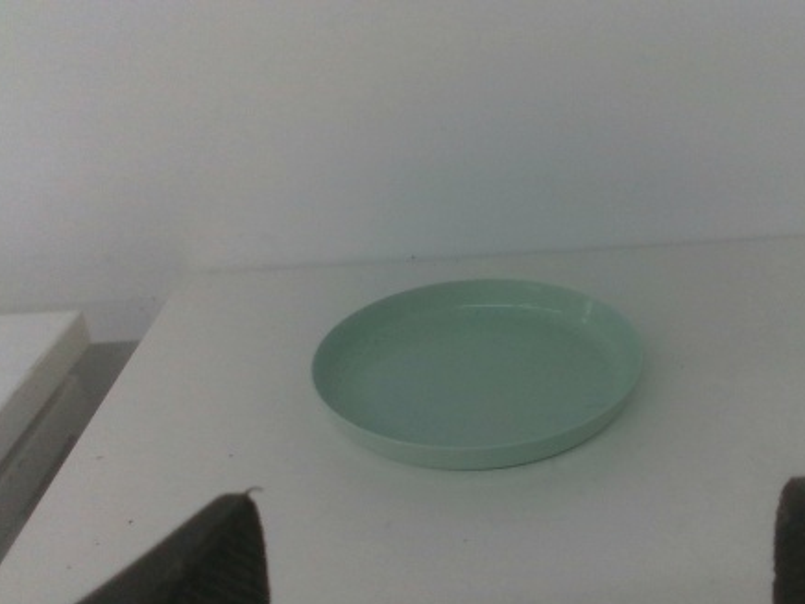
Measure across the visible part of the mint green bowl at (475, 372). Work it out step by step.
Real span ≈ 17.9 cm
Edges: (312, 374), (637, 374)
Span in pixels = 637 - 312 = 325 px
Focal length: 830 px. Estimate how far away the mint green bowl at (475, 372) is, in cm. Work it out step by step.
Distance from the camera = focal length * real span / span in pixels = 830 * 17.9 / 325 = 45.7 cm
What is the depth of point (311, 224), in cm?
61.4
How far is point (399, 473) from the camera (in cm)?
40.6
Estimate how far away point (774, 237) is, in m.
0.642
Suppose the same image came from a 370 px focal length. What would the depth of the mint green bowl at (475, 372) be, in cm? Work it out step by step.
Distance from the camera = focal length * real span / span in pixels = 370 * 17.9 / 325 = 20.4 cm
